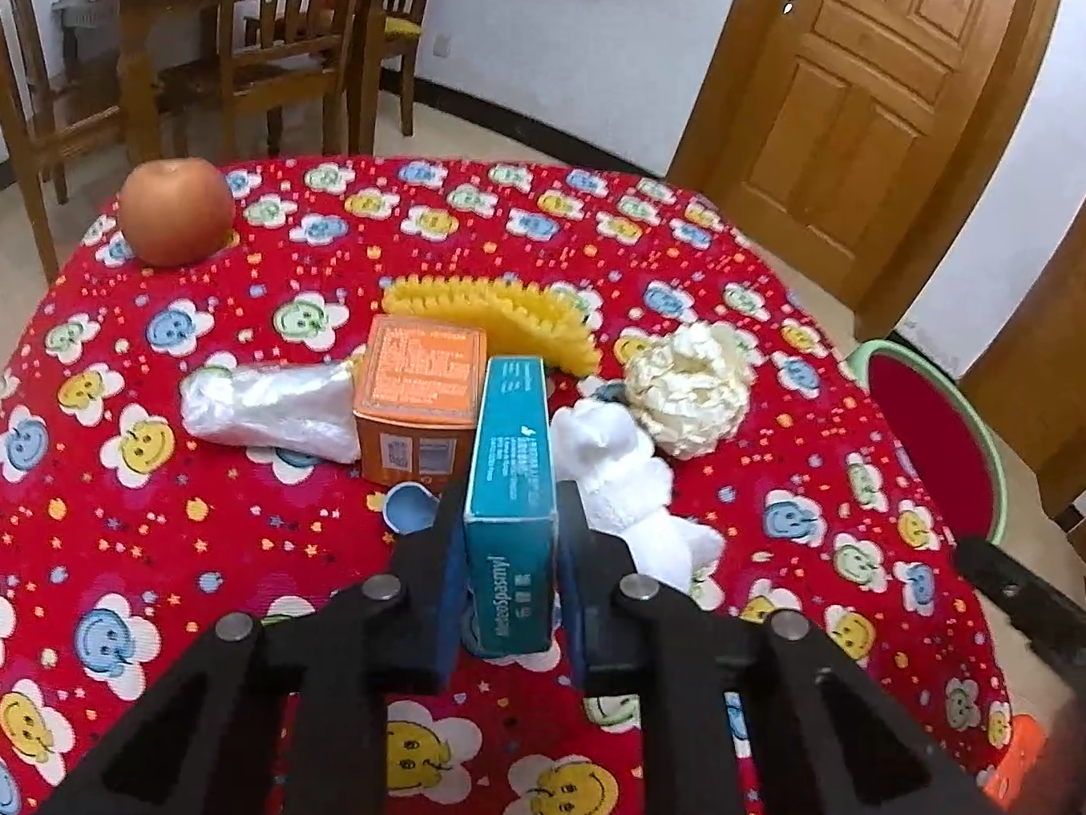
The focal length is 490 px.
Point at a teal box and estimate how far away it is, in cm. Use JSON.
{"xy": [512, 522], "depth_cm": 9.6}
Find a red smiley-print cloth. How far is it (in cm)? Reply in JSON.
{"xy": [133, 515], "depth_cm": 14.3}
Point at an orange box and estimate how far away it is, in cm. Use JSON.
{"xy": [418, 384], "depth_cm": 16.4}
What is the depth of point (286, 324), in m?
0.228
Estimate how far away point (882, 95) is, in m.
1.143
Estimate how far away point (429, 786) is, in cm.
10.8
